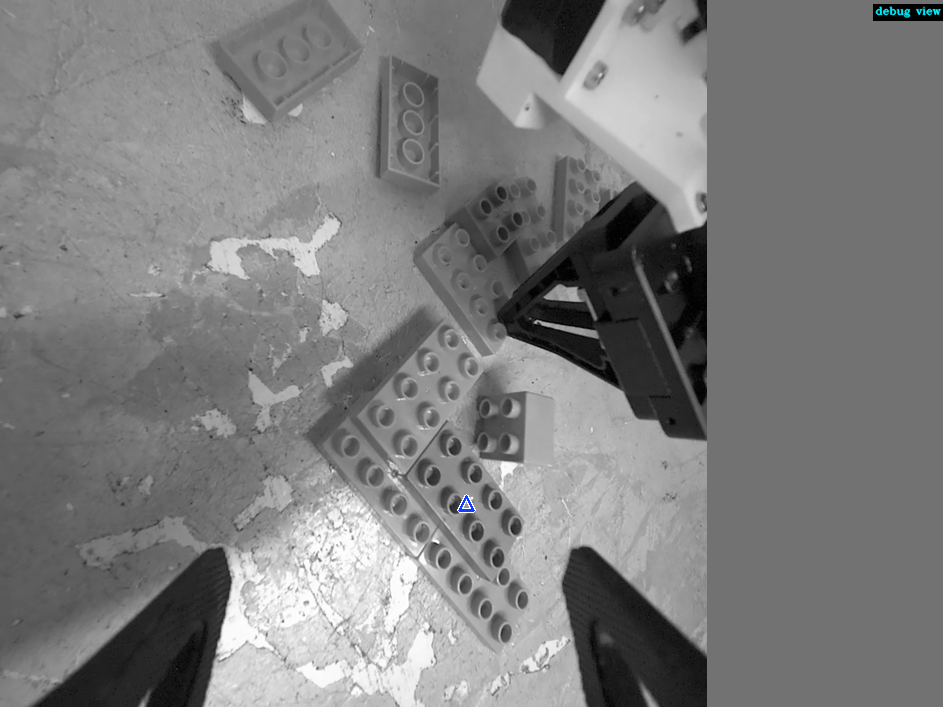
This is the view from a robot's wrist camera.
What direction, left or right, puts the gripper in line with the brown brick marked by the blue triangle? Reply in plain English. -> Right, as far as I can tell.
